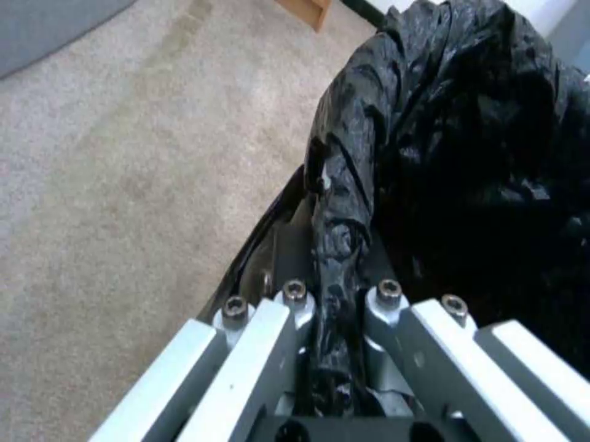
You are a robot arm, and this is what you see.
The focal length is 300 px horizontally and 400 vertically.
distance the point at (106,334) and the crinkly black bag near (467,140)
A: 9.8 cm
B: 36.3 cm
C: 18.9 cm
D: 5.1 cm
B
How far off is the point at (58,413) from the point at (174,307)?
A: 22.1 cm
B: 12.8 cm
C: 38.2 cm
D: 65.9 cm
B
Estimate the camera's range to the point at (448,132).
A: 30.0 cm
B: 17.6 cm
B
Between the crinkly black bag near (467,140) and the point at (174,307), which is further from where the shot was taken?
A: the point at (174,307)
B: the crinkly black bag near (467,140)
A
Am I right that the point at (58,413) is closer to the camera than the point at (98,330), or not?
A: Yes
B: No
A
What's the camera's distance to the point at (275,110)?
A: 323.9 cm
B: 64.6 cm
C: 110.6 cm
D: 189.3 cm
B
